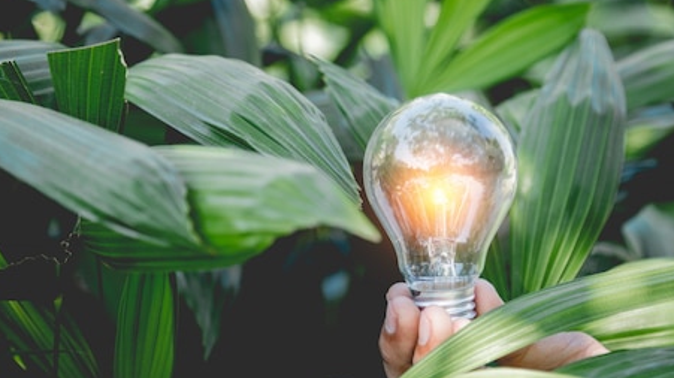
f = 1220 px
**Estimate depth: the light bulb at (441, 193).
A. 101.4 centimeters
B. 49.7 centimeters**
B.

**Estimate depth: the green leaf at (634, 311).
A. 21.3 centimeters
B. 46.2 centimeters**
B.

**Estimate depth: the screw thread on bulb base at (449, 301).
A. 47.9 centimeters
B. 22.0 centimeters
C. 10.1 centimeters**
A.

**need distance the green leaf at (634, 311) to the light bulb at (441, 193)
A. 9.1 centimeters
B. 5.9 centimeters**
A.

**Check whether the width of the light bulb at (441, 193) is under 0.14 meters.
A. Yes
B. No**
A.

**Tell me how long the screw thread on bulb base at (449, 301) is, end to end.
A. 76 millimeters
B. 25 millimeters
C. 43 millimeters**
B.

